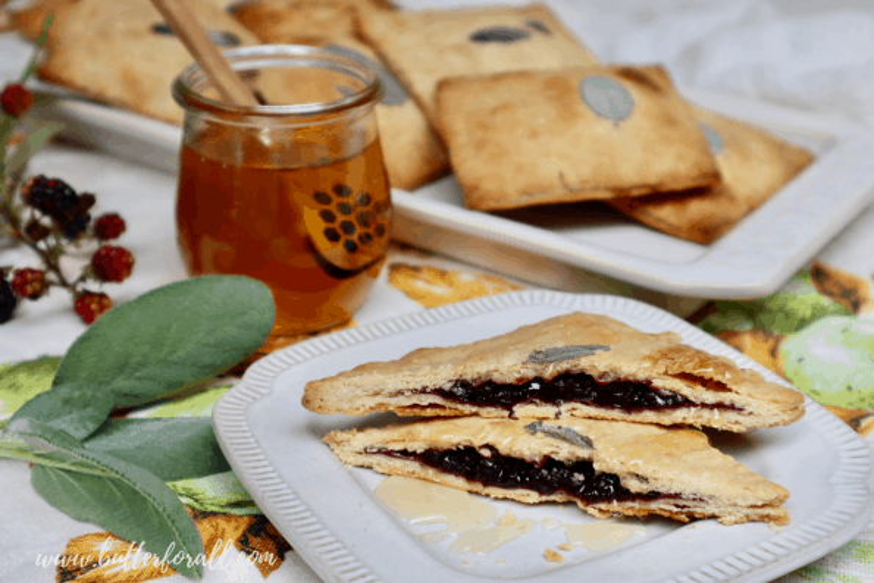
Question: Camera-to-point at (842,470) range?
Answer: 320 mm

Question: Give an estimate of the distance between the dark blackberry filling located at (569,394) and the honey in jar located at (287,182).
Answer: 108 mm

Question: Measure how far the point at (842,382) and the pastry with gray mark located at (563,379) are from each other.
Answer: 102 mm

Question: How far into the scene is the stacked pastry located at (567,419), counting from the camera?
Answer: 338 mm

